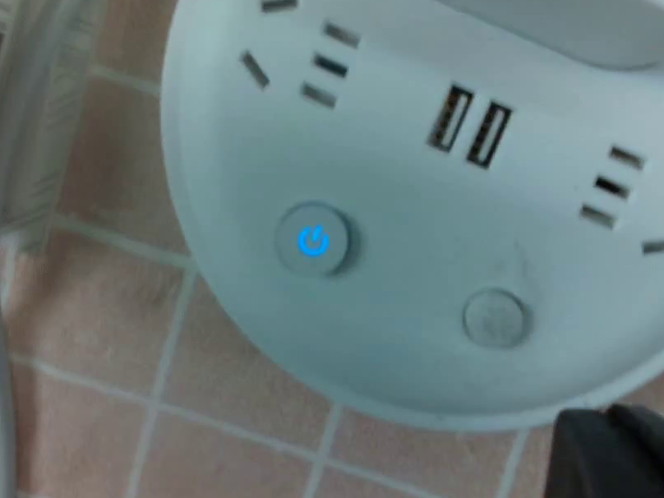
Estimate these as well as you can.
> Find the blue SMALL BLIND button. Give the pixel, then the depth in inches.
The camera can't see the blue SMALL BLIND button from here.
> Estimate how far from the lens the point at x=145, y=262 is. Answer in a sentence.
The distance between the lens and the point at x=145, y=262 is 7.7 inches.
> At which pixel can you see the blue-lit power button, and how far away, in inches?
x=312, y=242, 6.4 inches
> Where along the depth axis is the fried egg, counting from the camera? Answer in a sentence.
No fried egg in view, so I can't say.
